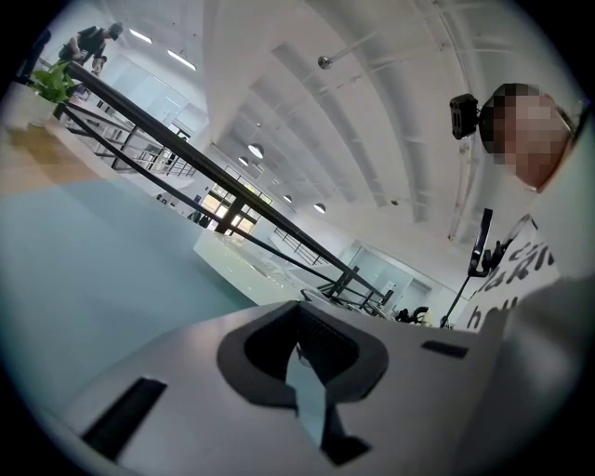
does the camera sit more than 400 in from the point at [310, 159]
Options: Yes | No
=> No
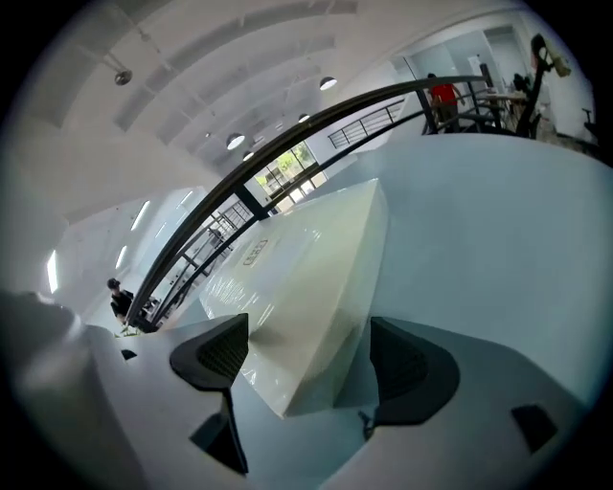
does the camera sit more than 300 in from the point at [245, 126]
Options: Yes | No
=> No
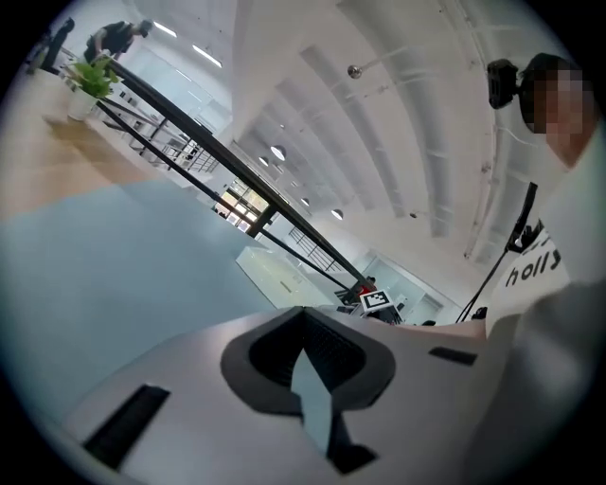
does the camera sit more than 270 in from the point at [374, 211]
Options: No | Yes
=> No
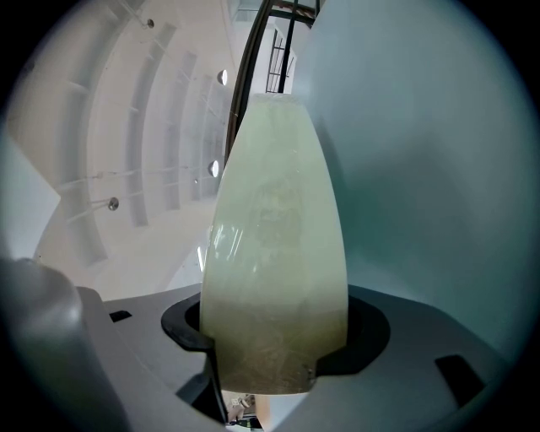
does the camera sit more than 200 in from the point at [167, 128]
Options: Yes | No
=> No
